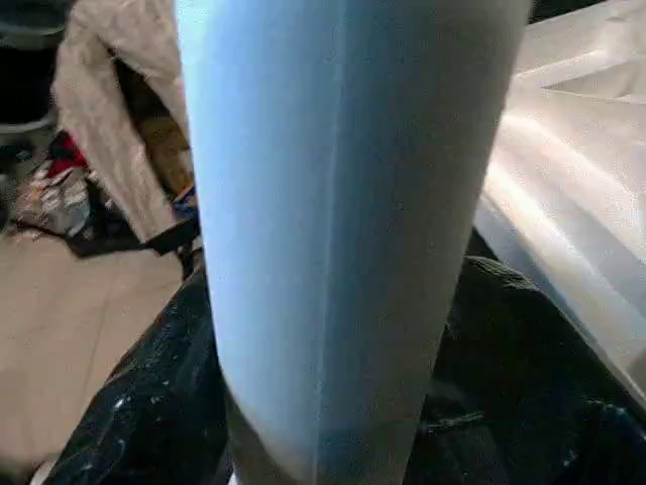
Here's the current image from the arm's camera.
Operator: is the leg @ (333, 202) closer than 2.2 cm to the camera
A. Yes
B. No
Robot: B
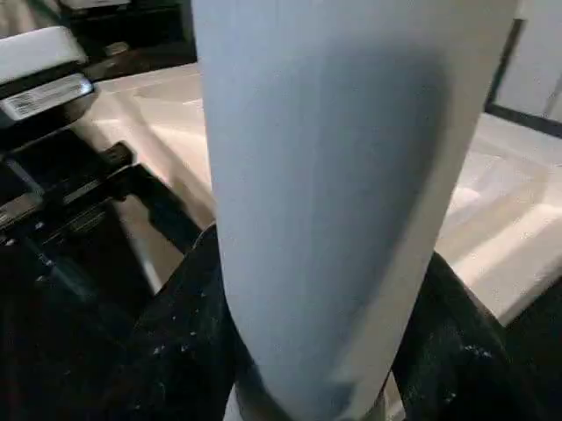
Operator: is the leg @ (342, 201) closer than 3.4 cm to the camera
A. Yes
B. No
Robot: B
